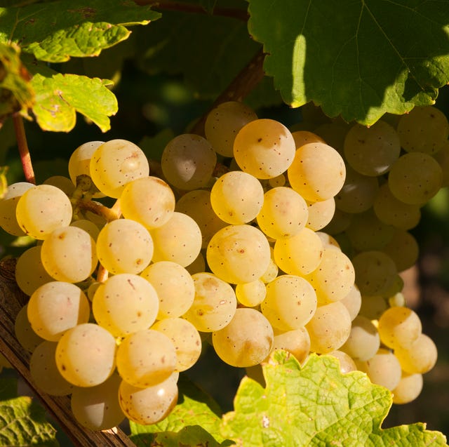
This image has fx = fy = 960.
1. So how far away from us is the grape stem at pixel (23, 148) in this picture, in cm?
22.1 centimeters, roughly.
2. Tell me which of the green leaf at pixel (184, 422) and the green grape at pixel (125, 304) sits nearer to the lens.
The green grape, I think.
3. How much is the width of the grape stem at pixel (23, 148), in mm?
Roughly 2 millimeters.
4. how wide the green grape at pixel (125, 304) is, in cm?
It measures about 1.4 centimeters.
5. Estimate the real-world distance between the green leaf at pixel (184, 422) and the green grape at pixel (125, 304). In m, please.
I get 0.061 meters.
